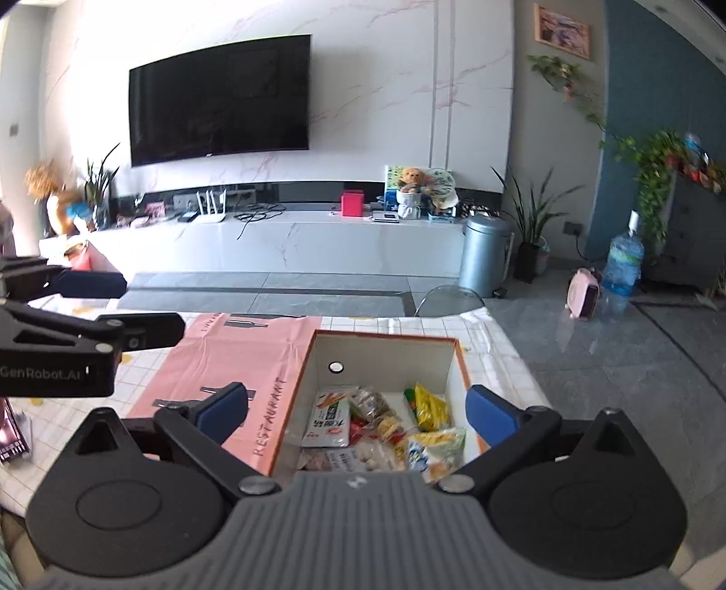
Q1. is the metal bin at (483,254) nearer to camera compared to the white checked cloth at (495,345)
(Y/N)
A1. N

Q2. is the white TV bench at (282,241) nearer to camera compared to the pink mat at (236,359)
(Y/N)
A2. N

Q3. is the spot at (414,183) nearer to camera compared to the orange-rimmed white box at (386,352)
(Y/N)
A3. N

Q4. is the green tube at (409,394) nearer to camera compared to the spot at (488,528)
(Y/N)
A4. N

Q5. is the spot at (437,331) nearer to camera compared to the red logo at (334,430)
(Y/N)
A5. N

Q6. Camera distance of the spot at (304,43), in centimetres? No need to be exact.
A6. about 144 cm

